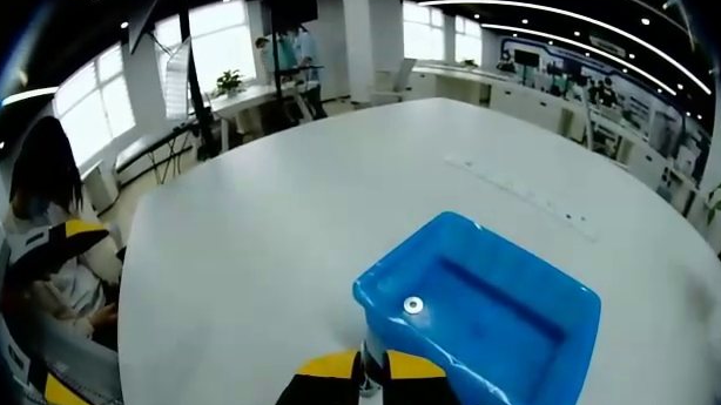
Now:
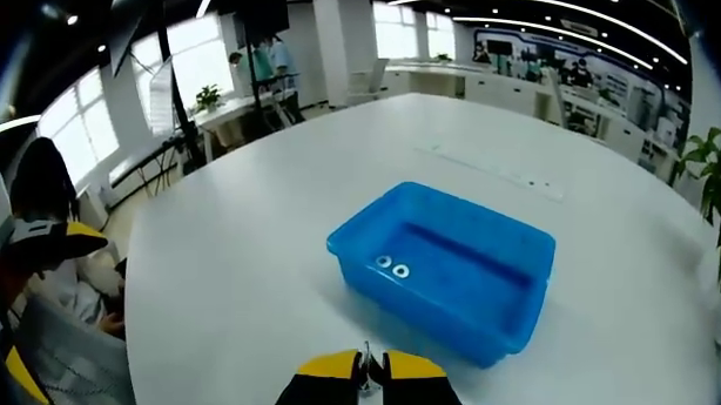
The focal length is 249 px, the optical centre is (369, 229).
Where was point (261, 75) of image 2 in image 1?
[284, 65]
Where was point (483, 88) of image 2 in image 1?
[509, 98]
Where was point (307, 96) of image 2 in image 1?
[329, 90]
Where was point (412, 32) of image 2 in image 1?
[440, 34]
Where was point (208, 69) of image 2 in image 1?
[231, 53]
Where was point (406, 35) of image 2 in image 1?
[434, 37]
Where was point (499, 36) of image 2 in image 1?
[527, 47]
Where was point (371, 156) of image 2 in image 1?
[400, 167]
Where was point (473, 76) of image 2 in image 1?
[500, 85]
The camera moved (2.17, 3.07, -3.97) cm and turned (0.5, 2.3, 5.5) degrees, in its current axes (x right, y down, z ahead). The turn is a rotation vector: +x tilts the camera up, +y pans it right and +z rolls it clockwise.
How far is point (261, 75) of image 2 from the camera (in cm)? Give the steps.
Match in image 1: (284, 65)
Lens distortion: too large to triangulate
Depth by eye ≈ 130.1 cm
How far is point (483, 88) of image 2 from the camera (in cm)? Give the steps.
Match in image 1: (509, 98)
Lens distortion: too large to triangulate
Depth by eye ≈ 201.3 cm
